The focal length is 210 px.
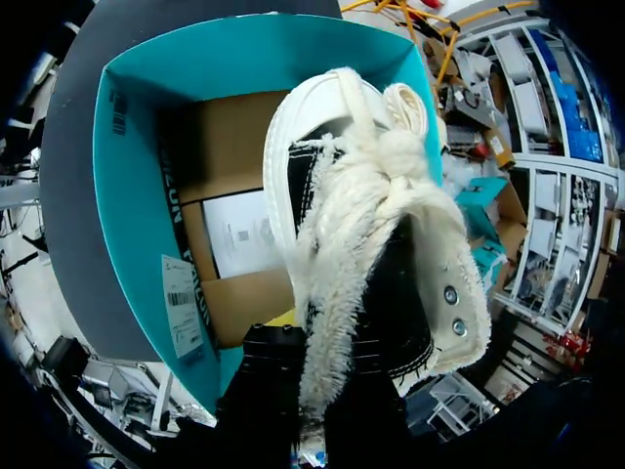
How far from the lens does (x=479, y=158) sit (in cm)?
113.7

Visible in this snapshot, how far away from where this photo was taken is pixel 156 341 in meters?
0.122

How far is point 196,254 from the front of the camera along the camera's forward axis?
257 millimetres

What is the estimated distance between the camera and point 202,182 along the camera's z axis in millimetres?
238

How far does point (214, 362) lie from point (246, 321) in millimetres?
88

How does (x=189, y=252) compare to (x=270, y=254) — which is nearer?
(x=189, y=252)

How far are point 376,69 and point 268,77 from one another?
12.7 cm

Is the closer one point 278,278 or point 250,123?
point 250,123

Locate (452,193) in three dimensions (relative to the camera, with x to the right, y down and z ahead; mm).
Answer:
(913, -249, 1123)

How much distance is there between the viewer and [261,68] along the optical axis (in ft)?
0.540

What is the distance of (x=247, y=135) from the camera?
0.787ft

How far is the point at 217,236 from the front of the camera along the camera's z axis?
261mm

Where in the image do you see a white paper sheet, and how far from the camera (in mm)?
(239, 235), 270 mm

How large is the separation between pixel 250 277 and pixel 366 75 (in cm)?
31.4

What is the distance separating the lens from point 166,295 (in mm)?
161

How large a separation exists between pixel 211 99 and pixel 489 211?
1.304 metres

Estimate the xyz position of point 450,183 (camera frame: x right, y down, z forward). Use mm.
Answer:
(881, -313, 1096)

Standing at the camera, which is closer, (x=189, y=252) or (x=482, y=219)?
(x=189, y=252)
